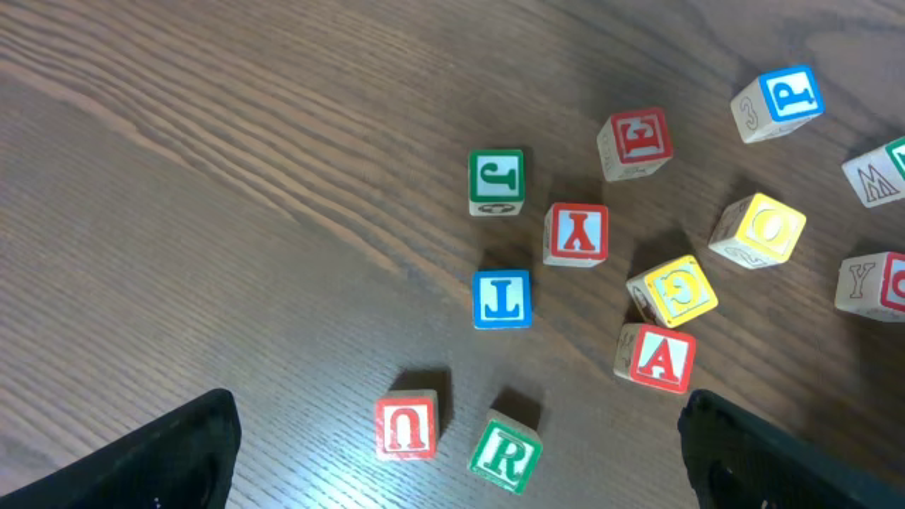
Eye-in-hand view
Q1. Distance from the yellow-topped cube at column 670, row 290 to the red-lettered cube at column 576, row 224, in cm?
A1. 6.0 centimeters.

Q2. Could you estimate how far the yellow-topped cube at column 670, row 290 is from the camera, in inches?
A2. 9.4 inches.

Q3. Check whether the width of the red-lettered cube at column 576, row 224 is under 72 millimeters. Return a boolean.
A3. True

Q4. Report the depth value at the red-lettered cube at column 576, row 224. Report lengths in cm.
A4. 24.5 centimeters.

